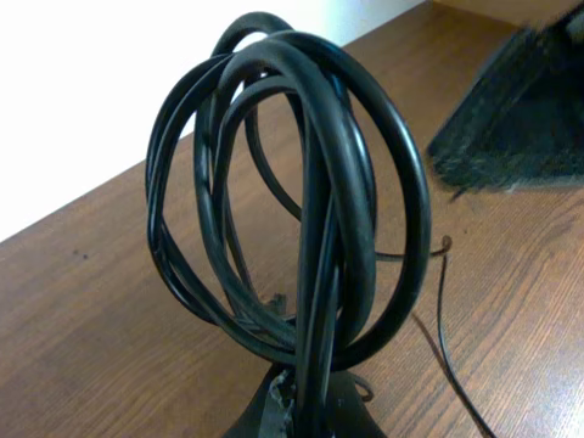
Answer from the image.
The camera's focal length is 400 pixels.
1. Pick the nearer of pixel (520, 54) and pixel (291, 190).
Pixel (520, 54)
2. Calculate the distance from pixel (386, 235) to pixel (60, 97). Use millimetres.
340 millimetres
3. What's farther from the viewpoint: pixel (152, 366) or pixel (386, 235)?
Pixel (386, 235)
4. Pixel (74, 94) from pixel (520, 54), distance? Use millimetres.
393 millimetres
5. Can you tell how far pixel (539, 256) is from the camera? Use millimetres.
362 millimetres
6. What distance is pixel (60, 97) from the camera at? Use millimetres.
387 millimetres
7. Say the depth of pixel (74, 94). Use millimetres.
394 millimetres
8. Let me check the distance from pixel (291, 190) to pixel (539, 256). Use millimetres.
259 millimetres
